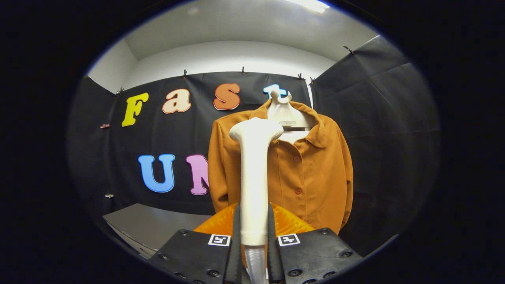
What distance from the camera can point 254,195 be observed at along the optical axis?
0.121 meters

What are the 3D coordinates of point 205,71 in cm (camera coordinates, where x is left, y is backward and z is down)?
(42.6, -87.2, -74.8)

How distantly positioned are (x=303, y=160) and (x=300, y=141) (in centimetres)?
5.7

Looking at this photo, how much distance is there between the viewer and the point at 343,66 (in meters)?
0.595

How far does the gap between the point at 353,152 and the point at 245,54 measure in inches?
55.57

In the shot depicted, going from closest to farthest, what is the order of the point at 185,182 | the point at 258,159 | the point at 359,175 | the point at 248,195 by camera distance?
1. the point at 248,195
2. the point at 258,159
3. the point at 359,175
4. the point at 185,182

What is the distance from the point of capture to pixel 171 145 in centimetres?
73.9

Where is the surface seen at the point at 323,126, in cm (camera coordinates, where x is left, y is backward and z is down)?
(-20.7, -34.8, -7.4)

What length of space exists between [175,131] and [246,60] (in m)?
0.993

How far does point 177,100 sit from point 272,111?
79.7 centimetres

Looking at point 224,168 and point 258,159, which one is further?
point 224,168

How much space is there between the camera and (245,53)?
101.3cm

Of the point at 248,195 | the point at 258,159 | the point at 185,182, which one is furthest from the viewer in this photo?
the point at 185,182

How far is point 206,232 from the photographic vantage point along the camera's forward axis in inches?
2.81

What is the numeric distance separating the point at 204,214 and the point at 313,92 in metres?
1.553

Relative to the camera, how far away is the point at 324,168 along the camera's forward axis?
12.76 inches

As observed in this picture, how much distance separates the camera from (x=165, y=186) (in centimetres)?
68.7

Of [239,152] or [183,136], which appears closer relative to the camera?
[239,152]

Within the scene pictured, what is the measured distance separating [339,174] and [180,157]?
33.90 inches

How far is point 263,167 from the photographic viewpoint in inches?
5.67

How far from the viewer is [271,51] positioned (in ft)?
3.620

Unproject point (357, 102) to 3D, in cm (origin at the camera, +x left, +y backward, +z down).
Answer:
(-65.4, -58.7, -32.4)

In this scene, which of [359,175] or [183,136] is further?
[183,136]
